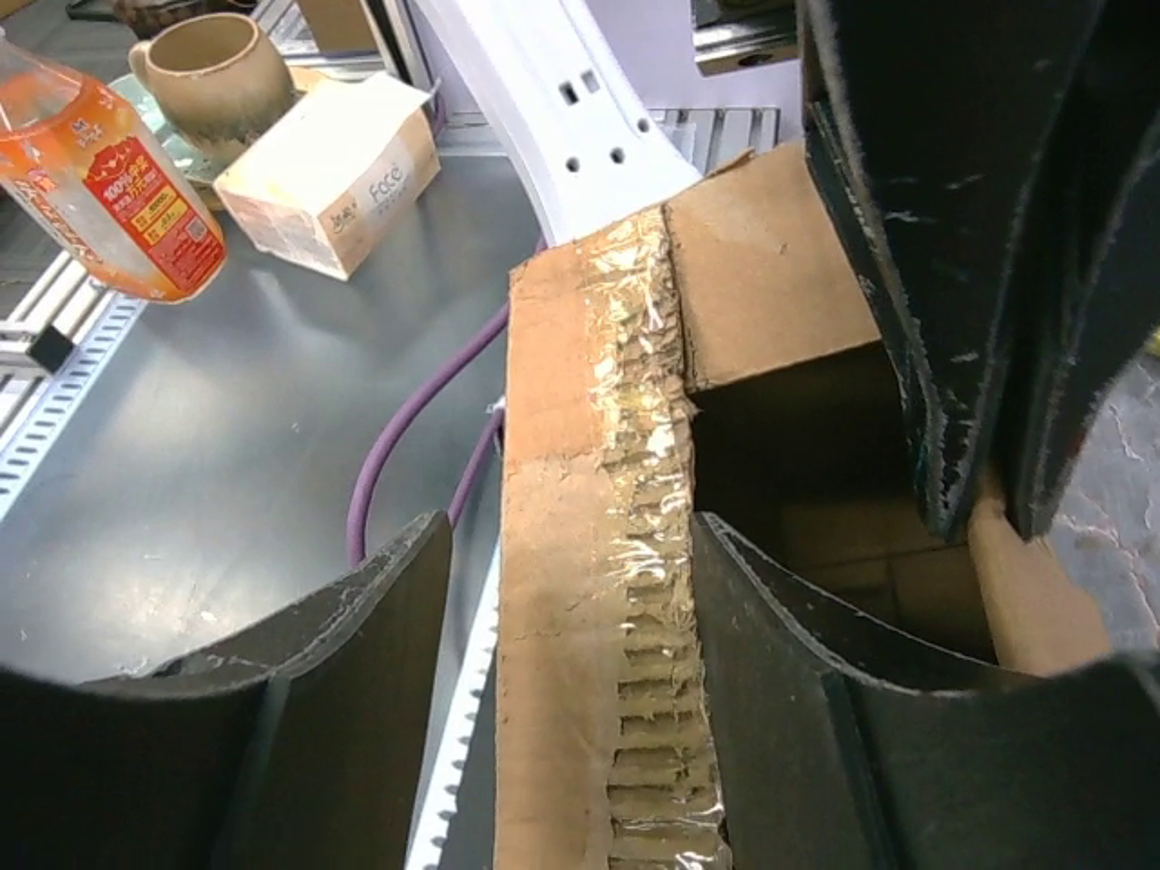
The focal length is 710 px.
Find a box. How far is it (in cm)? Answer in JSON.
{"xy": [323, 185], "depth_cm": 46.3}
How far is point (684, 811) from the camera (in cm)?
12.3
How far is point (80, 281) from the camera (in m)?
0.544
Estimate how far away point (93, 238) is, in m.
0.473
